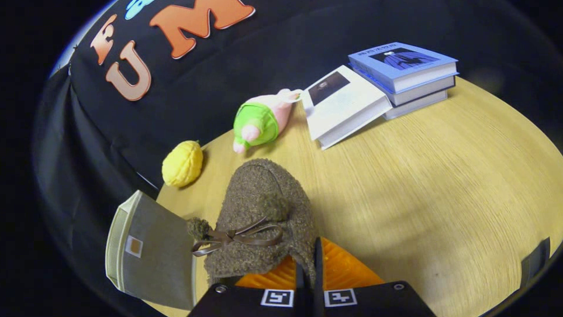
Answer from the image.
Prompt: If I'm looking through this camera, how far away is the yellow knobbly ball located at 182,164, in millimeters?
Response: 543 mm

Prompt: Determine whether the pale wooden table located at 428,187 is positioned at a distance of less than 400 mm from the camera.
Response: yep

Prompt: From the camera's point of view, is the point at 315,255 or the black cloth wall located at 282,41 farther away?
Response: the black cloth wall located at 282,41

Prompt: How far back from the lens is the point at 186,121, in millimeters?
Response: 777 mm

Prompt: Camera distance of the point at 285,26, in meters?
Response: 0.490 m

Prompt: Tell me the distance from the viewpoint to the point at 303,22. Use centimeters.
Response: 47.7 cm

